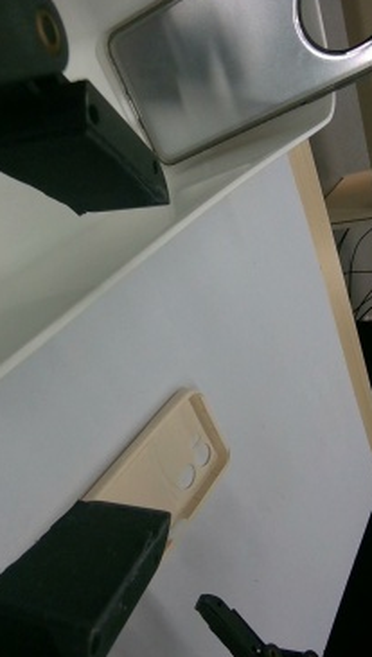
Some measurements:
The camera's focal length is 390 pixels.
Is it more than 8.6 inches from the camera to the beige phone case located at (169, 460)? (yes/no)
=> Yes.
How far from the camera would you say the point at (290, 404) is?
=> Roughly 16.0 inches.
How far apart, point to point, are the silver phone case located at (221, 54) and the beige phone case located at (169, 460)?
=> Roughly 10.2 inches.
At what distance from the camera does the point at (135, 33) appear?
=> Roughly 8.5 inches.
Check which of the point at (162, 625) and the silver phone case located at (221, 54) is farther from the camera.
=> The point at (162, 625).
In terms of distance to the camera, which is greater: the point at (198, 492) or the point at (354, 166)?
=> The point at (354, 166).
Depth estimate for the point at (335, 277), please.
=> Roughly 20.7 inches.
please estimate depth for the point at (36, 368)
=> Roughly 7.9 inches.
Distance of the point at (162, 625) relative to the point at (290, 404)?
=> Roughly 8.8 inches.
